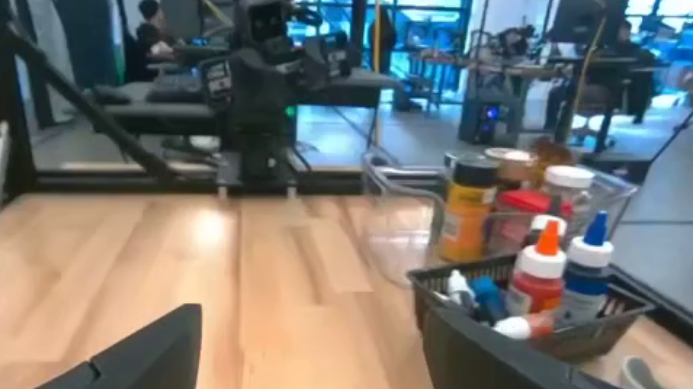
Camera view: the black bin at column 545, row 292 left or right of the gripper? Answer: right
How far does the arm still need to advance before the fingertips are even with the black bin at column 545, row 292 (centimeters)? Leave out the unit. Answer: 20
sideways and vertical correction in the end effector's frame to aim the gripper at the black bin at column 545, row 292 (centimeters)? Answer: 18 right, then 9 down
